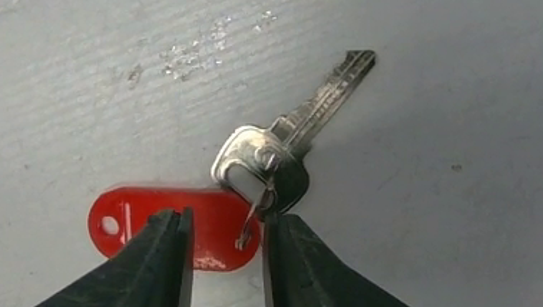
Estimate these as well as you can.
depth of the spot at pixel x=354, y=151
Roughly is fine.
17cm
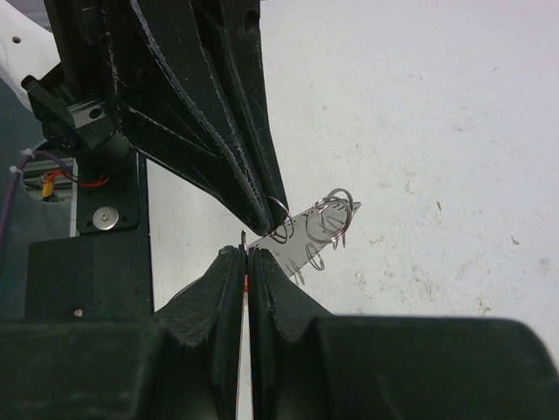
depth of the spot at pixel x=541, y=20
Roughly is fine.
63cm
